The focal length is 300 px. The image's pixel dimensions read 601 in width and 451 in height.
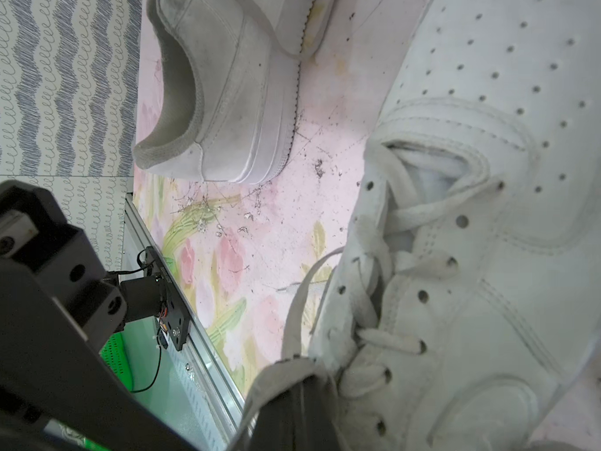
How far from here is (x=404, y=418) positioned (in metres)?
0.094

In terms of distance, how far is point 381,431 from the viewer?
0.094 m

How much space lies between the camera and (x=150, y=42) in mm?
498

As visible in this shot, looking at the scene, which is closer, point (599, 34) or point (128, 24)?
point (599, 34)

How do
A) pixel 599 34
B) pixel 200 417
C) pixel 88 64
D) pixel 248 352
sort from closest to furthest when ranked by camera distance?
pixel 599 34 < pixel 248 352 < pixel 200 417 < pixel 88 64

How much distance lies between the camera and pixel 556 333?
3.89 inches

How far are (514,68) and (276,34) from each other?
154 mm

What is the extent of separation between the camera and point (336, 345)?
0.101 metres

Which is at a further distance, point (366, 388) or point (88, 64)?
point (88, 64)

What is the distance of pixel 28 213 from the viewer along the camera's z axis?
0.101 m

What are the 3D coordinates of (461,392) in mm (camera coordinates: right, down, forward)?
(50, 48, 97)

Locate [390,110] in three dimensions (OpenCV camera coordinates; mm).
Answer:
(36, -43, 117)

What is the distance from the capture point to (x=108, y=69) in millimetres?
564

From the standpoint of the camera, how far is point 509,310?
98mm

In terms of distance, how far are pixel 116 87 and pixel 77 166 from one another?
179 millimetres

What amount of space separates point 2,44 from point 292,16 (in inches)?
22.41

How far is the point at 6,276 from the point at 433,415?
126mm

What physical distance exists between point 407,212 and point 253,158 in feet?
0.521

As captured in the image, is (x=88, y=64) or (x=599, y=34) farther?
(x=88, y=64)

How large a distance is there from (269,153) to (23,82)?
1.846 ft

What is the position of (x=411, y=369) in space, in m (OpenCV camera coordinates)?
(0.034, 0.041, 0.096)

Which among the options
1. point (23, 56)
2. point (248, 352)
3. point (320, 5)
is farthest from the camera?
point (23, 56)

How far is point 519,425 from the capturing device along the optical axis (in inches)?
4.00
